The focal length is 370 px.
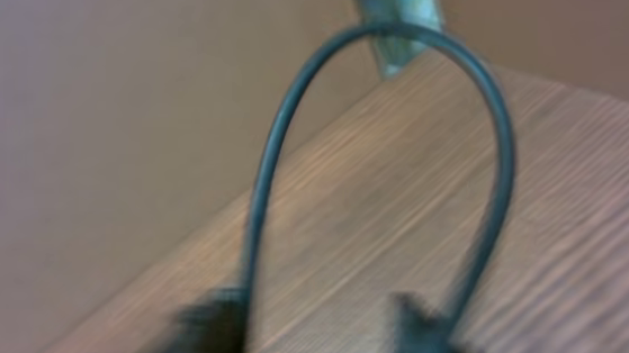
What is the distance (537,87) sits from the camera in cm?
31.2

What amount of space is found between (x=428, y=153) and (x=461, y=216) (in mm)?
74

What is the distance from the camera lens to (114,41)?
0.918ft

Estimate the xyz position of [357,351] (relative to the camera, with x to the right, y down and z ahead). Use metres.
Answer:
(0.028, 0.116, 0.240)

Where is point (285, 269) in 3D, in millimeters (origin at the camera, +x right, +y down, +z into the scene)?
(-25, 79, 313)

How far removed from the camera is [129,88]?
0.982 feet

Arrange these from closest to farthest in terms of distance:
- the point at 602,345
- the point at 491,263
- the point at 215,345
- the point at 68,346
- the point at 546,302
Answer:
the point at 215,345 → the point at 602,345 → the point at 546,302 → the point at 491,263 → the point at 68,346

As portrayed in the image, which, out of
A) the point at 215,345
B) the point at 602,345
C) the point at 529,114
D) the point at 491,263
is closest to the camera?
the point at 215,345

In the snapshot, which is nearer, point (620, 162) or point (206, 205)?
point (620, 162)

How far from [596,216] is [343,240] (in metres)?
0.175

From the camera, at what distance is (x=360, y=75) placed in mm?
396

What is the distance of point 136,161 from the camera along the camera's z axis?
32.7cm

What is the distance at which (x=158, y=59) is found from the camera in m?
0.299

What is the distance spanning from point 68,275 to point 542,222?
403 mm

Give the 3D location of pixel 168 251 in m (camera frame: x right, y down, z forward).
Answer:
(-0.153, 0.078, 0.382)

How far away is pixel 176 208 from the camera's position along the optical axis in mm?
365

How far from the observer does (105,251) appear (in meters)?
0.350

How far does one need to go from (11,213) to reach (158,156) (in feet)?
0.397

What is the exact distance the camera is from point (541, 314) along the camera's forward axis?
20.5 centimetres

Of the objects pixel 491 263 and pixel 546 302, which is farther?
pixel 491 263

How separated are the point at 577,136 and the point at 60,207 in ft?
1.377

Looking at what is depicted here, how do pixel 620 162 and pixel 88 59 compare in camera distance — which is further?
pixel 88 59

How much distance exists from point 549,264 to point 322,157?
22.8cm
